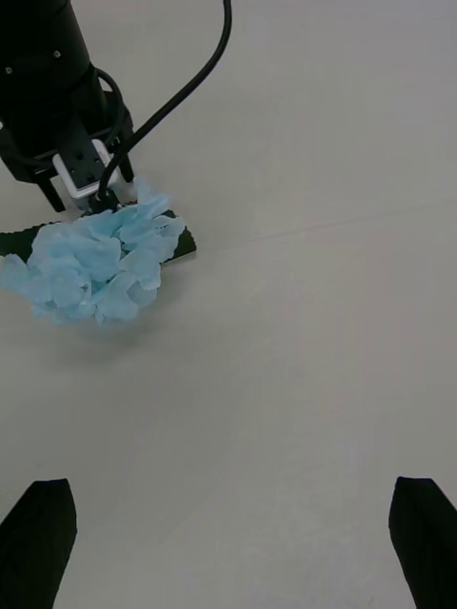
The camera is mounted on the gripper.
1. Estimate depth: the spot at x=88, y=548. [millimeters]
308
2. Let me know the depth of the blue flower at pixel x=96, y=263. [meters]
0.285
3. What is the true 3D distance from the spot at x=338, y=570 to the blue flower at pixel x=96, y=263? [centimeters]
30.6
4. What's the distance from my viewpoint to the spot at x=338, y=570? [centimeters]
29.2
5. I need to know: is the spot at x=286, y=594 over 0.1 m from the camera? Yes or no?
yes
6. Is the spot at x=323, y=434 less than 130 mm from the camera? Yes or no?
no
